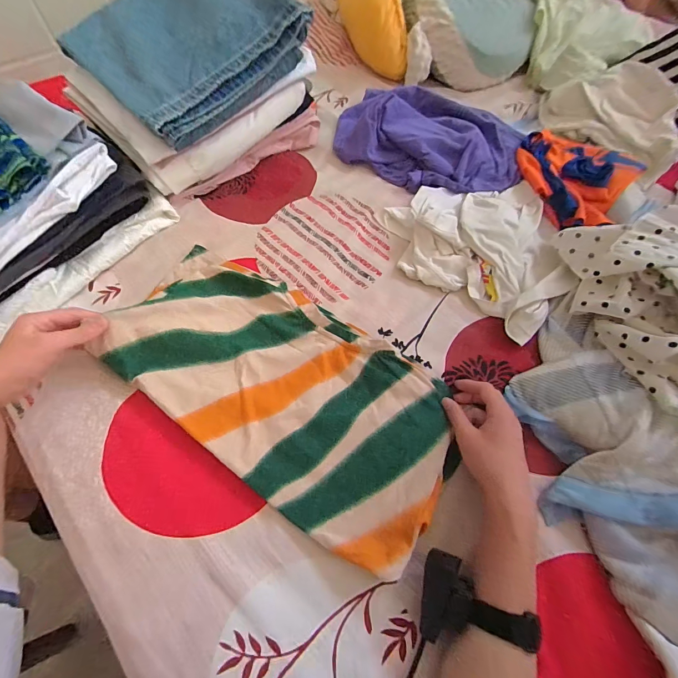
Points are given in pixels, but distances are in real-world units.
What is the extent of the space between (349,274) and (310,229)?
11.4 cm

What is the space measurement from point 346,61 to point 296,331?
763 millimetres

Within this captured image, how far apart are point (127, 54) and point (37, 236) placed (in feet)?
1.001

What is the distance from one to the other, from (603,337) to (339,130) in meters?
0.613

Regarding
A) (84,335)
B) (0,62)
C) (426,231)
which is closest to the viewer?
(84,335)

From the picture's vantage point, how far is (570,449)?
0.401 metres

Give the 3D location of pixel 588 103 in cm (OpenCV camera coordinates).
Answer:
(50.6, -47.8, 67.8)

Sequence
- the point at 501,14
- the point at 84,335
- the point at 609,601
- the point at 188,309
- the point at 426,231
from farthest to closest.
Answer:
the point at 501,14, the point at 426,231, the point at 188,309, the point at 84,335, the point at 609,601

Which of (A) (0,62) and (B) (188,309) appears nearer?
(B) (188,309)

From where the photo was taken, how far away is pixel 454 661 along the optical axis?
296 millimetres

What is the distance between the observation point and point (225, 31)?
0.498 m

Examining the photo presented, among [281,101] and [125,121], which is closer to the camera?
[125,121]

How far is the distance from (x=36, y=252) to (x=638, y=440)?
2.554 feet

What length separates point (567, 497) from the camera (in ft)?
1.223

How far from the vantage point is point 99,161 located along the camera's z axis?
18.29 inches

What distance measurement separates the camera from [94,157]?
462 mm

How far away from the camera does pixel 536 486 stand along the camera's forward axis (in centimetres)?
37.9

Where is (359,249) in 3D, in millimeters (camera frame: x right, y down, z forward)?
(35, -152, 566)

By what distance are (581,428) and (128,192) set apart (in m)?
0.704

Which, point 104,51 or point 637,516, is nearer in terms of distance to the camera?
point 637,516

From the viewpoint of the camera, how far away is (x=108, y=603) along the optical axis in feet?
1.113

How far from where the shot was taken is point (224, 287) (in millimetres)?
492

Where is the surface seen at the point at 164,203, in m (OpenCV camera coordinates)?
(-0.291, -0.226, 0.557)
